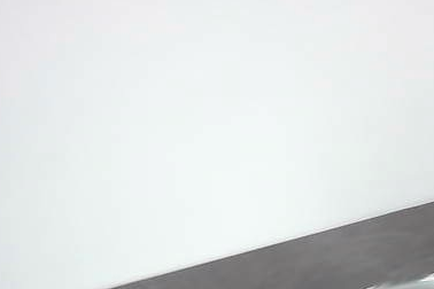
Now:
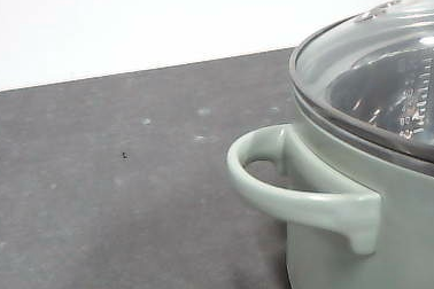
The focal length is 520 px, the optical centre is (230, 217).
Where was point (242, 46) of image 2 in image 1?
[246, 246]
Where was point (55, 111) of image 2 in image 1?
out of view
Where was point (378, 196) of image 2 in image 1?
out of view
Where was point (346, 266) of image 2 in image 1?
out of view
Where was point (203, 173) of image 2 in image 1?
out of view
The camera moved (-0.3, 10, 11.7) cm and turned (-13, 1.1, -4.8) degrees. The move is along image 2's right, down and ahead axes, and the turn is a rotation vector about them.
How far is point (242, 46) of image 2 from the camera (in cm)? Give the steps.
Same point in image 1: (246, 246)
Lens distortion: small
With the camera's turn undone = (246, 246) rotated by (13, -1.1, 4.8) degrees = (239, 128)
Disparity in y = 128 - 46 = 82 px
Pixels from centre = 128 - 217 = -89 px
Depth = (focal length * move down - pixels from centre * move ahead) / disparity = (520 * 10 - (-89) * 11.7) / 82 = (5200 - (-1041.3)) / 82 = 6241.3 / 82 = 76.1 cm
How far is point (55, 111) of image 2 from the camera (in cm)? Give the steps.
Same point in image 1: out of view, so can't triangulate
Depth: about 64.2 cm
